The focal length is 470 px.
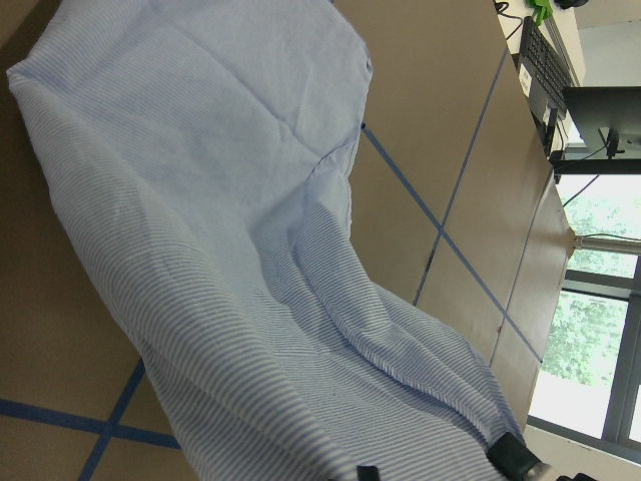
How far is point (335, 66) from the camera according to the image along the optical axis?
500 mm

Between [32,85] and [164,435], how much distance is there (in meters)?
0.289

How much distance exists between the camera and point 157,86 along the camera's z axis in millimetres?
346

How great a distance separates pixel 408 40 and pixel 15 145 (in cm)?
49.3

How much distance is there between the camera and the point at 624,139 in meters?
1.085

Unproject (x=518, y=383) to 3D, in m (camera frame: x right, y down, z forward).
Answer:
(0.494, 0.351, 1.165)

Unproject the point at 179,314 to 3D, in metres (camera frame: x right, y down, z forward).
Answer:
(-0.064, 0.032, 0.211)

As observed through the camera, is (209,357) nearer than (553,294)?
Yes

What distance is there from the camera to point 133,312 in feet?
0.718

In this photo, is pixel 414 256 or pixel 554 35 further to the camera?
pixel 554 35

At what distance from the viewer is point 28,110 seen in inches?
10.67

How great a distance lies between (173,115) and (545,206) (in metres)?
1.057

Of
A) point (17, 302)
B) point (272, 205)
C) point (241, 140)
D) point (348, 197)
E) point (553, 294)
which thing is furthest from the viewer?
point (553, 294)

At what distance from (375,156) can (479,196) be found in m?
0.343

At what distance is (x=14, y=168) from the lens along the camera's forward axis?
29.5cm

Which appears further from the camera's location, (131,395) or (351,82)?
(351,82)

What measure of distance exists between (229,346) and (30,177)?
7.82 inches

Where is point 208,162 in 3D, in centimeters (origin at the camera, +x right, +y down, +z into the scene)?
(-9.4, -6.7, 38.9)

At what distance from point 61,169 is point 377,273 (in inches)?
17.28

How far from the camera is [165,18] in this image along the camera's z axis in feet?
1.147

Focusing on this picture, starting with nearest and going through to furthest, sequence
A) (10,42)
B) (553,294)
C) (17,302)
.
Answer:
(10,42), (17,302), (553,294)

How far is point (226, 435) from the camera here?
203 millimetres

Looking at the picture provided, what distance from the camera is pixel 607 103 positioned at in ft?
3.339
